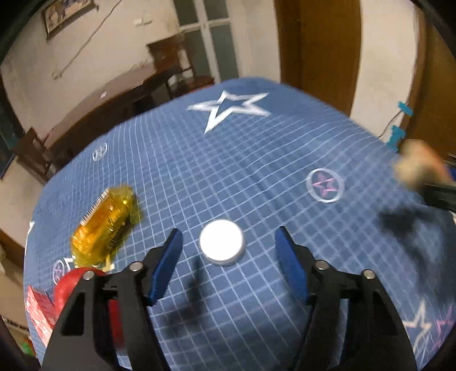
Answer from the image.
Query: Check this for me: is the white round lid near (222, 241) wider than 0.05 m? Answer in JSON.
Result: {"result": false}
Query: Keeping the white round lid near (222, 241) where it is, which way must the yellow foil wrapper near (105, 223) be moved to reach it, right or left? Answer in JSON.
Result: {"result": "right"}
